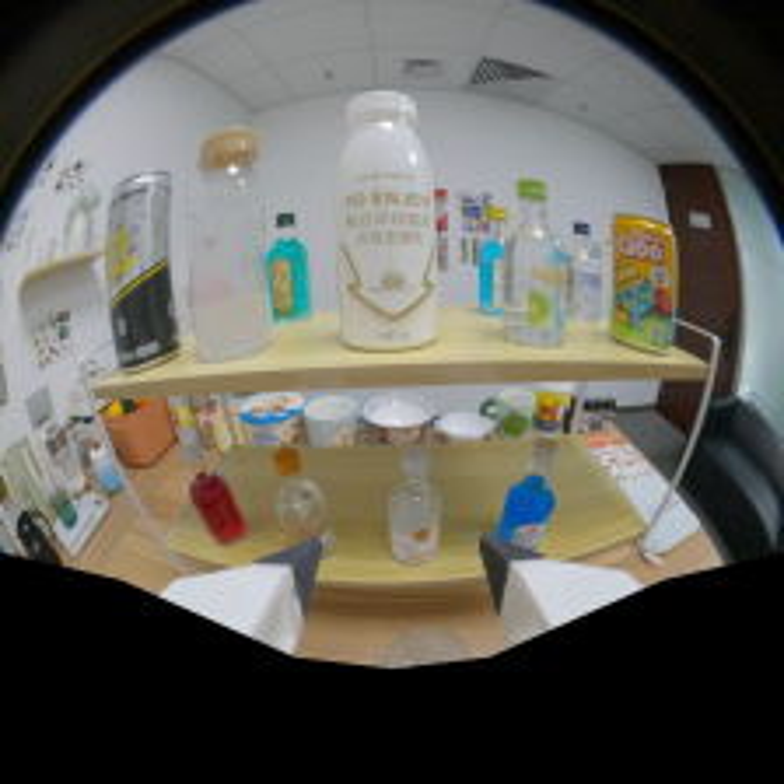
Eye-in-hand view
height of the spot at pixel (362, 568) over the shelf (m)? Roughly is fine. It's 0.00 m up.
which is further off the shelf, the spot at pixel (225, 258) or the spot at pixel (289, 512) The spot at pixel (225, 258) is higher.
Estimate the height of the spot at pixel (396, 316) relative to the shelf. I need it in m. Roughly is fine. It's 0.19 m up.
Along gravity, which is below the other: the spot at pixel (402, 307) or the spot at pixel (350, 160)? It's the spot at pixel (402, 307).
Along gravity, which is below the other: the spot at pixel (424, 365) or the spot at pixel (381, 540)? The spot at pixel (381, 540) is lower.
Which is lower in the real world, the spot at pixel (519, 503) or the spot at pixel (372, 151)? It's the spot at pixel (519, 503).
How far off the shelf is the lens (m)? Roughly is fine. The camera is at 0.21 m.
